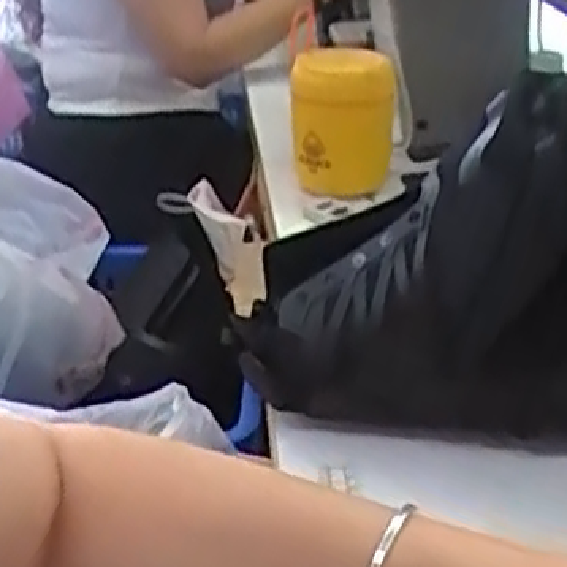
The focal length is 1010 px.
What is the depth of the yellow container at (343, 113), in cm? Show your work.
Edge pixels: (343, 47), (343, 198)
Actual size ≈ 14.3 cm
Size in the image = 198 - 47 = 151 px
Distance from the camera = focal length · actual size / size in the image = 1010 · 14.3 / 151 = 95.6 cm
